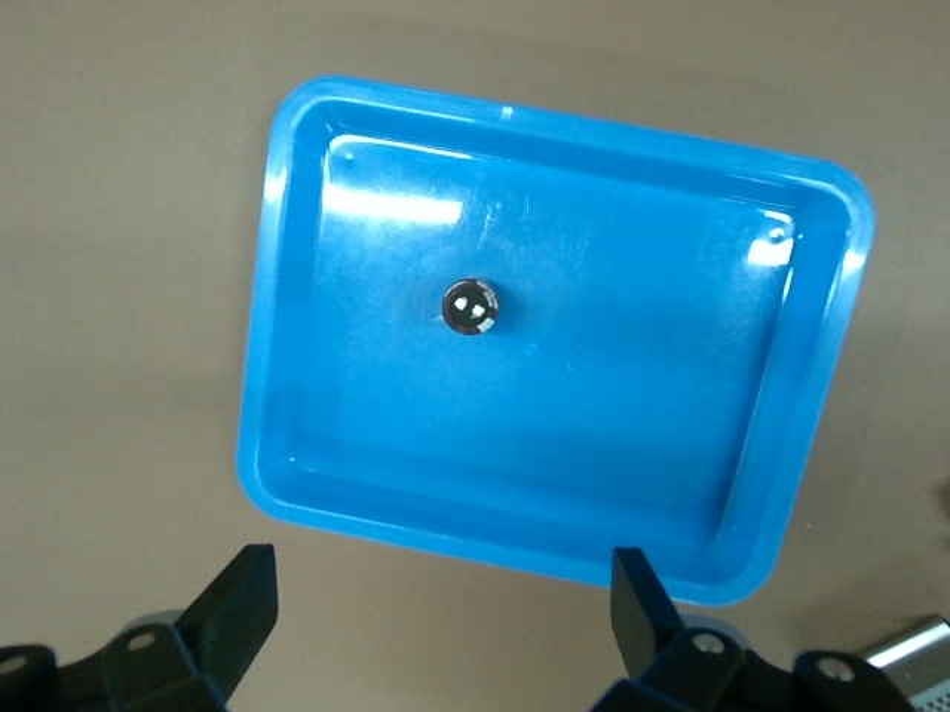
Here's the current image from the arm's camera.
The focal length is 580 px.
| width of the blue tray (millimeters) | 332 |
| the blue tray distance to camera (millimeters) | 345 |
